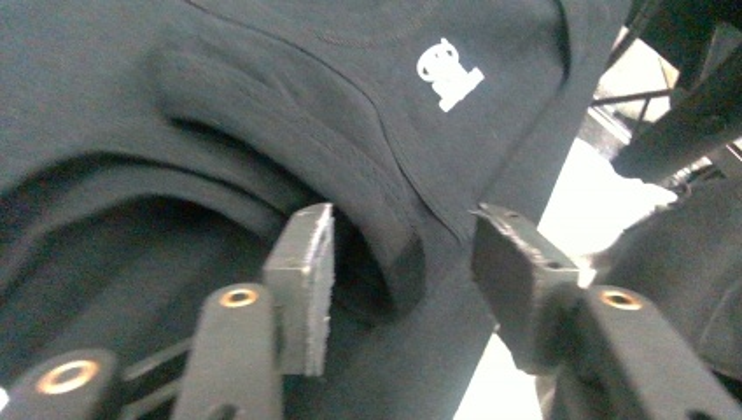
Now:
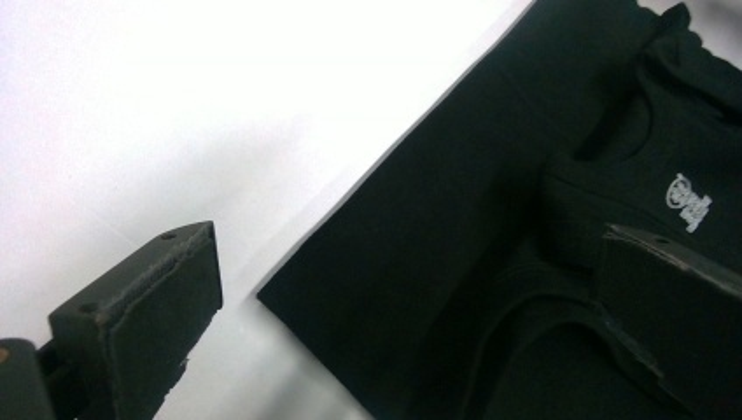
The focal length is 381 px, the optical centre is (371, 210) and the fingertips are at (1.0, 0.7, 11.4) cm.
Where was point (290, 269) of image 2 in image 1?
out of view
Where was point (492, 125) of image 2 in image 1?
out of view
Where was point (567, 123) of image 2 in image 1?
out of view
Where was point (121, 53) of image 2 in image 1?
out of view
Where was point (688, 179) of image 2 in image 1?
[456, 48]
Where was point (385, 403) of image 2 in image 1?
out of view
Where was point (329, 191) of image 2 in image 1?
out of view
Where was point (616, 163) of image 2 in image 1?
[345, 15]
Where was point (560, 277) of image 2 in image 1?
[166, 137]
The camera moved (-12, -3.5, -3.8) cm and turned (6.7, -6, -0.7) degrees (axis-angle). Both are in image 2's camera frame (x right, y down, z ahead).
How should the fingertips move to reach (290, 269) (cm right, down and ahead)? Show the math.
Match in image 1: out of view, so can't triangulate
Depth ≈ 15.4 cm
Right of the camera = (x − centre x) × depth / focal length = (290 − 371) × 15.4 / 381 = -3.3 cm
Down from the camera = (y − centre y) × depth / focal length = (269 − 210) × 15.4 / 381 = 2.4 cm
From the fingertips = (right, down, depth) − fingertips = (-3.3, 2.4, 15.4) − (1.0, 0.7, 11.4) = (-4.3, 1.7, 4.0) cm
Would closing now pinch that exact spot? no
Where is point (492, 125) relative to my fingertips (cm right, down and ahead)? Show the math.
Match in image 1: out of view, so can't triangulate
Depth ≈ 21.1 cm
Right of the camera = (x − centre x) × depth / focal length = (492 − 371) × 21.1 / 381 = 6.7 cm
Down from the camera = (y − centre y) × depth / focal length = (125 − 210) × 21.1 / 381 = -4.7 cm
From the fingertips = (right, down, depth) − fingertips = (6.7, -4.7, 21.1) − (1.0, 0.7, 11.4) = (5.7, -5.4, 9.7) cm
Would closing now pinch that exact spot? no
